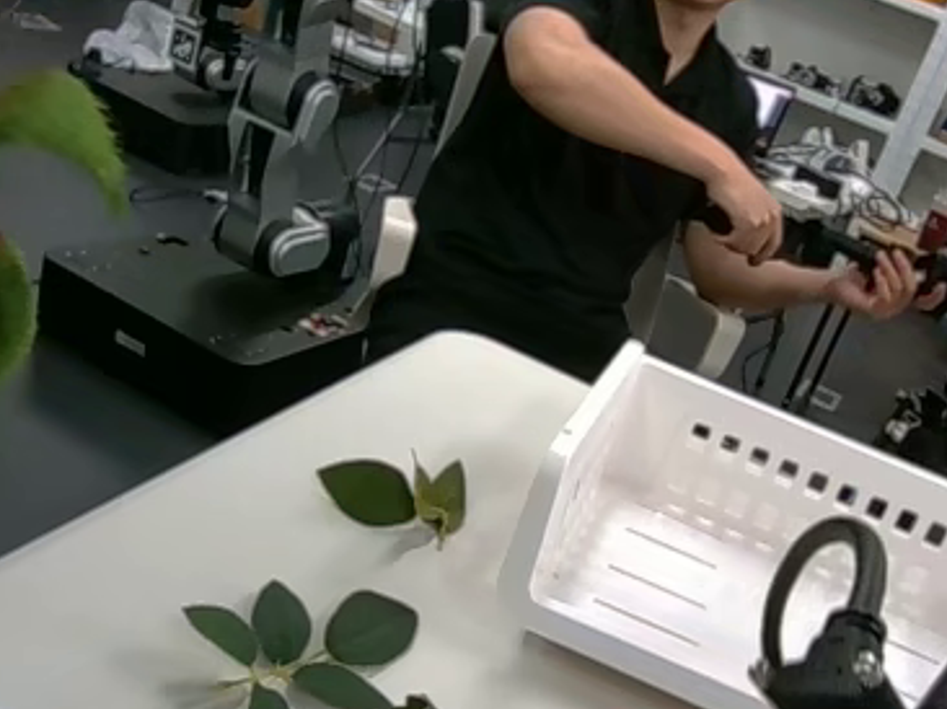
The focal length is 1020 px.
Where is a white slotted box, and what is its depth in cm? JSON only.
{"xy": [663, 526], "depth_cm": 78.6}
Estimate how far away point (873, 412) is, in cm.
343.6
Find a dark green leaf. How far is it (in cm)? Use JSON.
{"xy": [360, 630], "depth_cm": 56.5}
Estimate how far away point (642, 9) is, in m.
1.290
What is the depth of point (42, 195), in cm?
300.6
